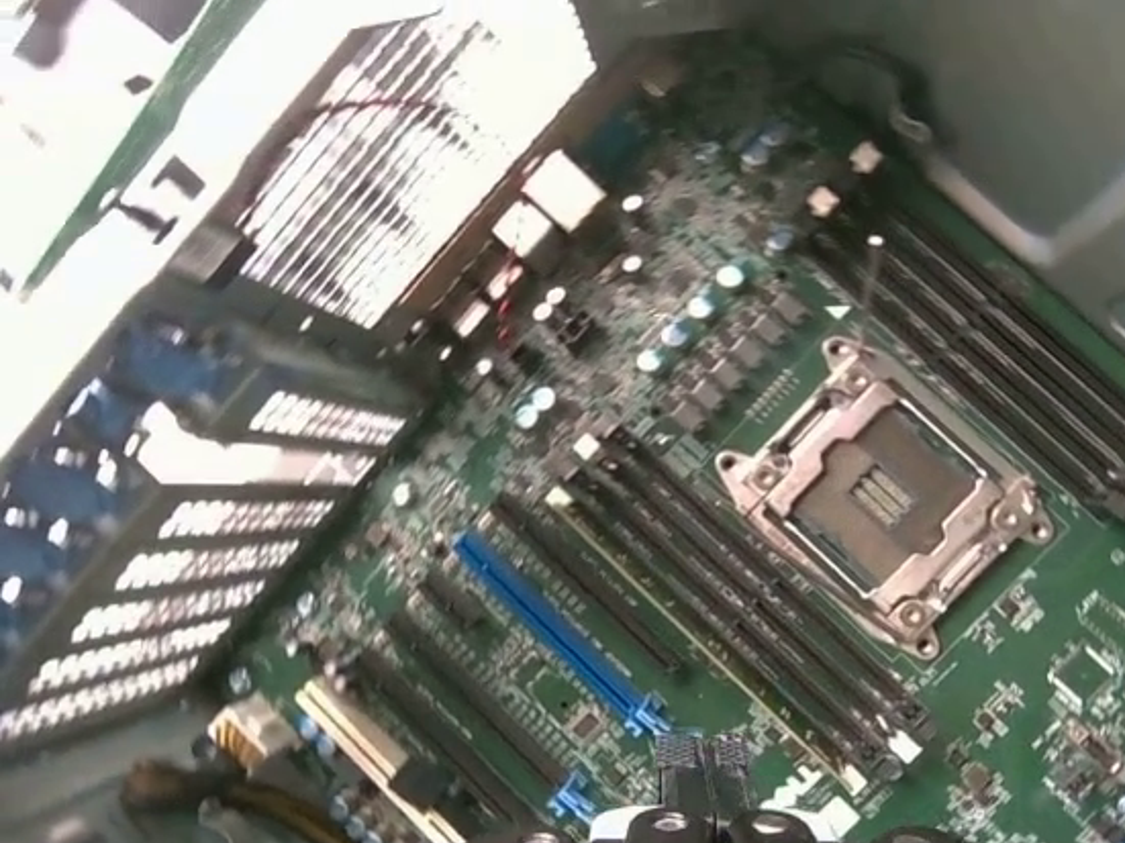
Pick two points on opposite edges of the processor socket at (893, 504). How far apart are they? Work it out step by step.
Actual span ≈ 8.4 cm
Endpoints: (792, 415), (975, 578)
Span in the image = sqrt((975 - 792)^2 + (578 - 415)^2) = 245 px
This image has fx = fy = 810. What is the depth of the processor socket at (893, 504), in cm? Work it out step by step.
Depth = focal length * actual span / span in the image = 810 * 8.4 / 245 = 27.8 cm
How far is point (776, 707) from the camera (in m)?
0.288
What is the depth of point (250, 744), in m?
0.291
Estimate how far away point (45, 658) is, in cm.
22.0
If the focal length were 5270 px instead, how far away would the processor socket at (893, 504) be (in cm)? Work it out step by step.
Depth = focal length * actual span / span in the image = 5270 * 8.4 / 245 = 180.7 cm
